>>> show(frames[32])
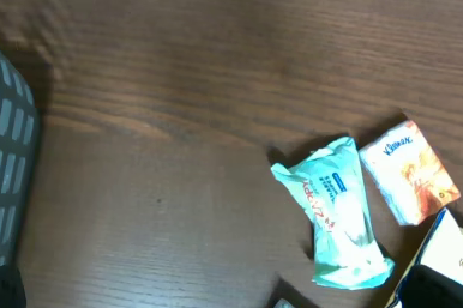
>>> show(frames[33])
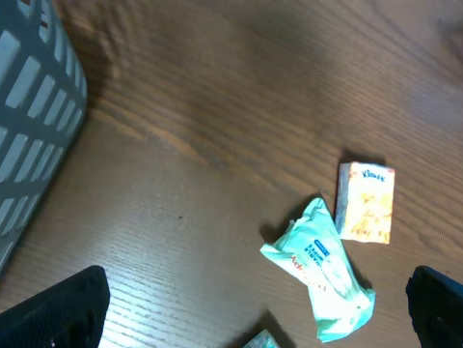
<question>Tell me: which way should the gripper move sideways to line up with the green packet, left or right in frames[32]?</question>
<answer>Right</answer>
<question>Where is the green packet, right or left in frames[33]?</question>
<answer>Right</answer>
